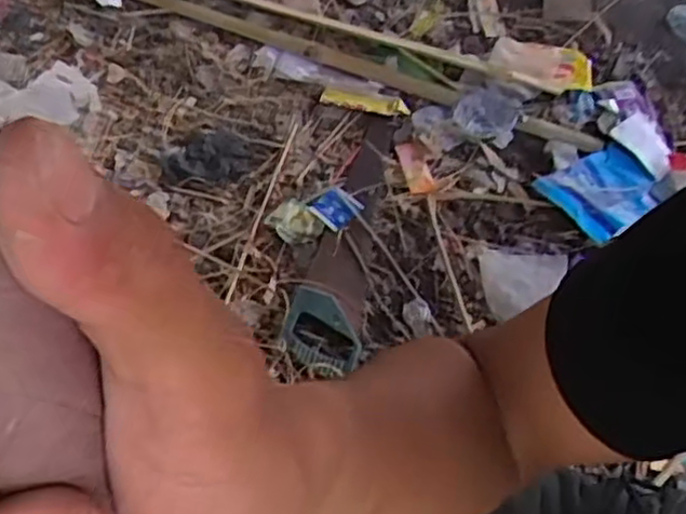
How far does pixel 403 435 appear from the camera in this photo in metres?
0.286

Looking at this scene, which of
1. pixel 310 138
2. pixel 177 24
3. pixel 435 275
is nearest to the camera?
pixel 435 275

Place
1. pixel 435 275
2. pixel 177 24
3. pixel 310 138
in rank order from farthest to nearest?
pixel 177 24 → pixel 310 138 → pixel 435 275

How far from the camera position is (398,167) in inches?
43.16

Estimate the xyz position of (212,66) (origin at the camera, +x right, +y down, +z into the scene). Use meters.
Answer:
(-0.204, -0.298, 1.208)

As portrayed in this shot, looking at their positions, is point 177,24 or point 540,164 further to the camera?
point 177,24

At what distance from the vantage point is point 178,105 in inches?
45.58

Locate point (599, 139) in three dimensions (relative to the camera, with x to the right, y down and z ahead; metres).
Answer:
(0.366, -0.168, 1.134)

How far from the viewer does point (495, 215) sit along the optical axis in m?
1.075

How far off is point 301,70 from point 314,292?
1.349 feet

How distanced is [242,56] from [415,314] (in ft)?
1.706

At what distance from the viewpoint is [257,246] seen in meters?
1.020

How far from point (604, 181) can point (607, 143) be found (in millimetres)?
72

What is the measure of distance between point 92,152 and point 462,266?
543 millimetres

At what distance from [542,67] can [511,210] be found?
0.277 metres

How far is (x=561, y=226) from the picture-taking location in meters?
1.060

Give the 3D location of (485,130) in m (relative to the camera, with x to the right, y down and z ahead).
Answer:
(0.209, -0.186, 1.154)

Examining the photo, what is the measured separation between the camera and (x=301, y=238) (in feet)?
3.416

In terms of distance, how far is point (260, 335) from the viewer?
95.2cm

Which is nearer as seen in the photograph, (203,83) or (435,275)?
(435,275)

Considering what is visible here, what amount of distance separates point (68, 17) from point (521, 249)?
2.640 feet

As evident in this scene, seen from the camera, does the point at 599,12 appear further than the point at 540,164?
Yes

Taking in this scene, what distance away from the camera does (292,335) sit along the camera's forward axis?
965 millimetres
